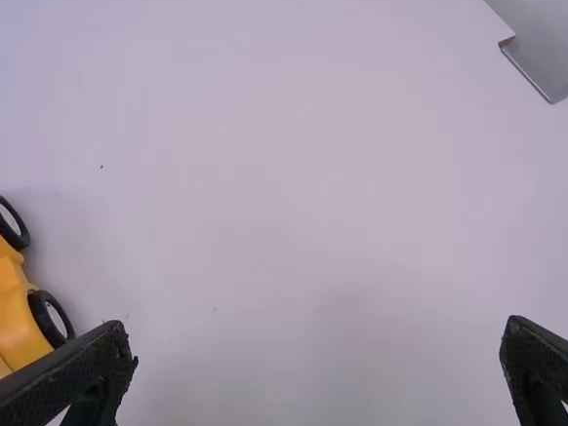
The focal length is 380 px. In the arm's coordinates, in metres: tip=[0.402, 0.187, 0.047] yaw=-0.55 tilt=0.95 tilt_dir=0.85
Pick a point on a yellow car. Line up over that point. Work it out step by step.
Yellow car: pixel (35, 325)
Spot straight below the gripper: (273, 365)
Error right in the image ≈ -0.085 m
Error up in the image ≈ 0.009 m
Image right, in the arm's axes = (cos(yaw), sin(yaw)) = (cos(-0.55), sin(-0.55)) = (0.853, -0.523)
Image up, in the arm's axes = (-sin(yaw), cos(yaw)) = (0.523, 0.853)
Move = error right × image right + error up × image up = -0.085 × (0.853, -0.523) + 0.009 × (0.523, 0.853) = (-0.068, 0.052) m
Goal = tip + move = (0.402, 0.187) + (-0.068, 0.052) = (0.334, 0.239) m
Length of the move = √((-0.068)² + 0.052²) = 0.086 m
Lined up before the move (within 0.02 m)? 0.086 ≥ 0.02, so no
